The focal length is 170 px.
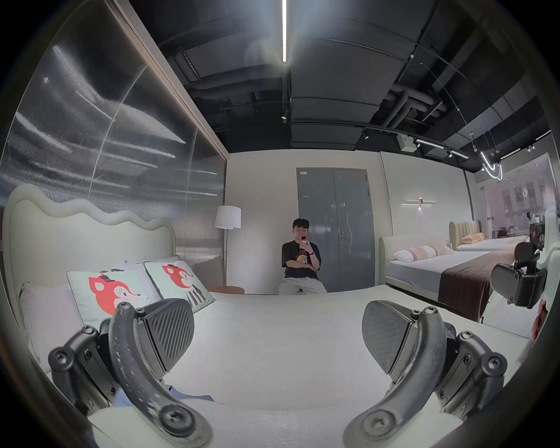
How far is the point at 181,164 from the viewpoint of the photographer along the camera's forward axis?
1.625m

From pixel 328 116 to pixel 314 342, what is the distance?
2739mm

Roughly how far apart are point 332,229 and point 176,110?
9.778 feet

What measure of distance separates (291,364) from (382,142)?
13.833 ft

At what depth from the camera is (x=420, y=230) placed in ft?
9.002

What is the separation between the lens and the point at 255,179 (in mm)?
3045

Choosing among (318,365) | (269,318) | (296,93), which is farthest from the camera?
(296,93)

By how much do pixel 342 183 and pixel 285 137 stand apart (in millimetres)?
1488

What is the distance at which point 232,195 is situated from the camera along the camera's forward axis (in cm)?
302.4

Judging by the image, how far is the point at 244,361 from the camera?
0.456 meters

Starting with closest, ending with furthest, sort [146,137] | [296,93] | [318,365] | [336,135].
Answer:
[318,365], [146,137], [296,93], [336,135]

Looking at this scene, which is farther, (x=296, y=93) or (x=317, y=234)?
(x=317, y=234)

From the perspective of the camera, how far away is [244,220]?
2.954 m

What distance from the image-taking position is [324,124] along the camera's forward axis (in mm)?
2323

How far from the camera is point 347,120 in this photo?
7.190 ft

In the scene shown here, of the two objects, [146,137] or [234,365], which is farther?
[146,137]

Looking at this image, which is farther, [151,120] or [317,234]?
[317,234]

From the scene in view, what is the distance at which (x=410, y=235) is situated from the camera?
2.585 m

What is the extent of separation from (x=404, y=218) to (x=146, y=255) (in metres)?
4.041

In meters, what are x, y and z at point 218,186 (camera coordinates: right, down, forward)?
(-1.091, -0.669, 2.773)

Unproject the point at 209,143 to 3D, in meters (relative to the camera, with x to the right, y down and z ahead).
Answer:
(-1.147, -1.306, 2.334)

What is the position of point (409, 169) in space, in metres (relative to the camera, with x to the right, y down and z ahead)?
(2.939, -1.233, 2.916)

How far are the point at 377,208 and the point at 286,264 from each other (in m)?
2.244
